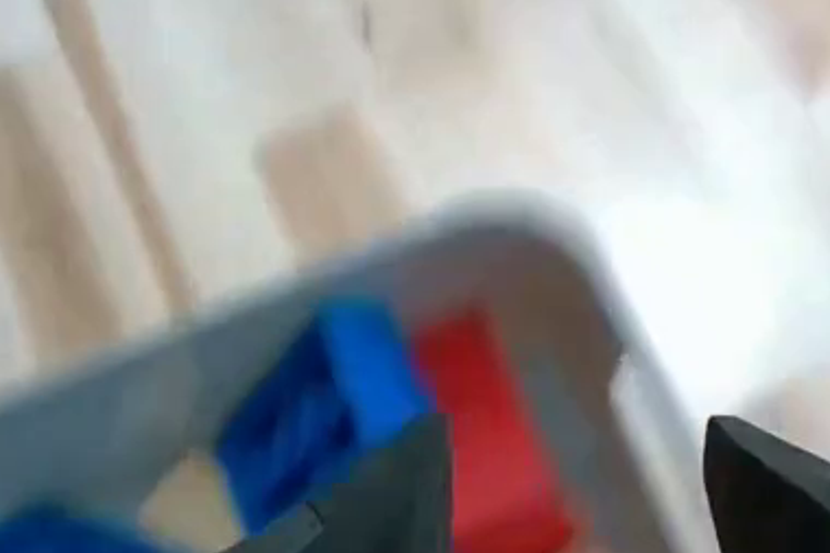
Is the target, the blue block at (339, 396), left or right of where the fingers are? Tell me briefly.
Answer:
I'd say left.
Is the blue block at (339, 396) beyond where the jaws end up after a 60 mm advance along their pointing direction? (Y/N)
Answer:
N.
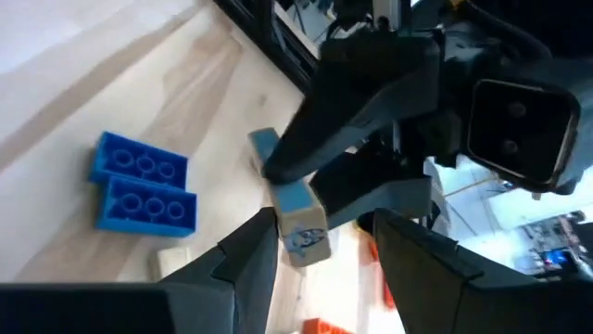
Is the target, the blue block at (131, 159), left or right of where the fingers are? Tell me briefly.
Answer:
I'd say left.
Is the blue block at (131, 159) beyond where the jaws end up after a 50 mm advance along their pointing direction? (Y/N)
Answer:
Y.
